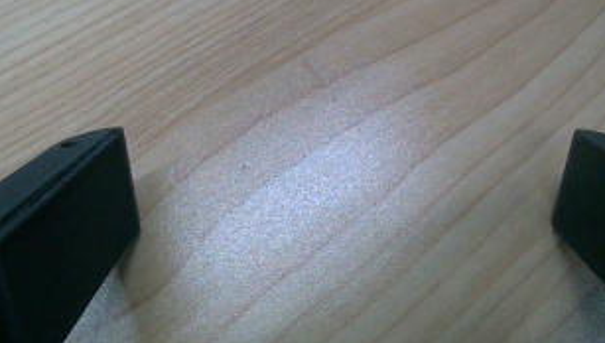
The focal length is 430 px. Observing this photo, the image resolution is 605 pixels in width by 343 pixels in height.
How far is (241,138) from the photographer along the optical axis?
0.10m

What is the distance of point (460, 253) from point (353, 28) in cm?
6.4

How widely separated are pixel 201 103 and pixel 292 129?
2.4 centimetres

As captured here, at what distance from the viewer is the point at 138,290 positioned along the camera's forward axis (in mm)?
92

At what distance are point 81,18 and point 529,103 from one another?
4.77 inches

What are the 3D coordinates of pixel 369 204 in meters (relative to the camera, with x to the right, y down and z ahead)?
(0.015, 0.007, 0.098)

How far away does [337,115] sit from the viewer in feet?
0.35

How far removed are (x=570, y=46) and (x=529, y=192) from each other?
4.6cm

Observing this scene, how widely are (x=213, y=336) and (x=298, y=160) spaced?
0.138ft

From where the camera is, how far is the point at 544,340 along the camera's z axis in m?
0.09

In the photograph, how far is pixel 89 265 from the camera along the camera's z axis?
7.2cm

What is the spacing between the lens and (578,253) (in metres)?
0.09

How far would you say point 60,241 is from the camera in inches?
2.54

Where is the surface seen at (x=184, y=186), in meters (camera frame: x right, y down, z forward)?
(-0.027, 0.003, 0.100)

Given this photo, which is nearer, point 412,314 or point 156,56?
point 412,314

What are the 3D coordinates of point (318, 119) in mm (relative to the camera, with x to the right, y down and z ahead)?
(4, -13, 105)

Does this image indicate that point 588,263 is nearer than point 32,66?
Yes

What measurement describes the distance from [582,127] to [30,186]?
117 mm

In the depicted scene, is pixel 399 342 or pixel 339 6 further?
pixel 339 6

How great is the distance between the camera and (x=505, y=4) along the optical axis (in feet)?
0.38

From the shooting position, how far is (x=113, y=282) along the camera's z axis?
0.09 metres
